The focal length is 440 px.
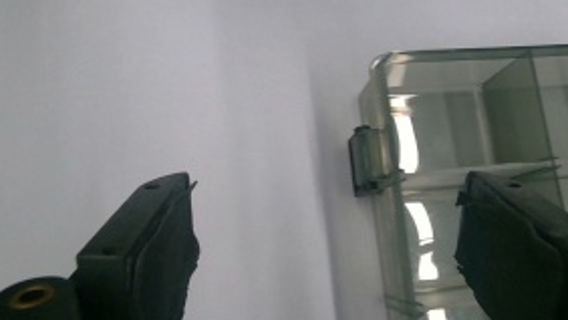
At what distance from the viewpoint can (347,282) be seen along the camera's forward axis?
19.4 centimetres

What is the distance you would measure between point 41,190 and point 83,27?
7.8 cm

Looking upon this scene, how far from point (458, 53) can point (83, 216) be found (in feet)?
0.562

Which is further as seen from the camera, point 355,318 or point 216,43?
point 216,43

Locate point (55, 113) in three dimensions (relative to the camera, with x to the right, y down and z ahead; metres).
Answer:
(-0.103, -0.021, 0.197)

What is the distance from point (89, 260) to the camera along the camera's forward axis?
0.211 ft

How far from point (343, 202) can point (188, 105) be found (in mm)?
84

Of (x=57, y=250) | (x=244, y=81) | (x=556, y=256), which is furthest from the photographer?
(x=244, y=81)

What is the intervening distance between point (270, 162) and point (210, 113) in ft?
0.118

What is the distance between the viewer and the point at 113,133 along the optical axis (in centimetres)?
19.8

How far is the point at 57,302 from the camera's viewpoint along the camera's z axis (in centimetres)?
6.1

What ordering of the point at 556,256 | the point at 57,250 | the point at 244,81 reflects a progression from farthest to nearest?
the point at 244,81, the point at 57,250, the point at 556,256

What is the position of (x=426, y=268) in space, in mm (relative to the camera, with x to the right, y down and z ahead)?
(65, 50, 197)

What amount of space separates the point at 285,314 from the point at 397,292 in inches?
2.09

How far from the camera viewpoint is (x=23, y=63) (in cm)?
20.1

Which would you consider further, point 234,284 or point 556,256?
point 234,284

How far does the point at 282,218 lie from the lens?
197 millimetres

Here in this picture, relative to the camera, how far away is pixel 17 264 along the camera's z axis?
7.18 inches

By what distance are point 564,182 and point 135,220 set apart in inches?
8.41

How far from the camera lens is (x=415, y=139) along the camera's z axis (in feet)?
0.689

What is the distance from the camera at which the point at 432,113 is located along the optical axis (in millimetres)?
213

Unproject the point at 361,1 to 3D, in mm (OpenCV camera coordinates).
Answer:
(39, -81, 224)

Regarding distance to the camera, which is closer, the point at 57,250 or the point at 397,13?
the point at 57,250
